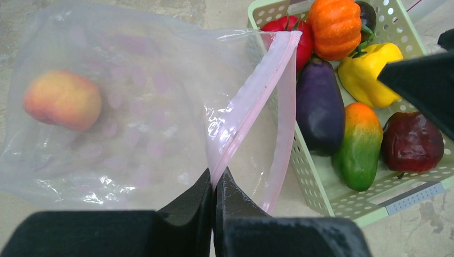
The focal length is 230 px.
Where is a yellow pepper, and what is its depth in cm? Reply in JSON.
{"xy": [360, 68], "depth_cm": 31.3}
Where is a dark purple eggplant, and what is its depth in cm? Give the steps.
Location: (320, 110)
Edge pixels: (320, 59), (320, 155)
Apparent span = 155 − 59 = 96 px
True span ≈ 13.0 cm
Distance from the camera = focal length × true span / apparent span = 230 × 13.0 / 96 = 31.1 cm
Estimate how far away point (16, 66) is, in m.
0.323
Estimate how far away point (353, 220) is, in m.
0.251
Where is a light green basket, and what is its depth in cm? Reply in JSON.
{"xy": [356, 207], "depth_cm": 27.7}
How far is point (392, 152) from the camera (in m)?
0.303
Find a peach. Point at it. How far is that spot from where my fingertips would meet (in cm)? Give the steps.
Where the fingertips would meet: pixel (218, 168), depth ≈ 14.8 cm
Peach: pixel (62, 97), depth ≈ 25.8 cm
Ahead = object depth − fingertip depth = 25.8 − 14.8 = 11.0 cm
Right of the fingertips ≈ -18.3 cm
Down from the fingertips ≈ -6.2 cm
Straight-line distance = √(ahead² + right² + down²) = √(11.0² + (-18.3)² + (-6.2)²) = 22.2 cm
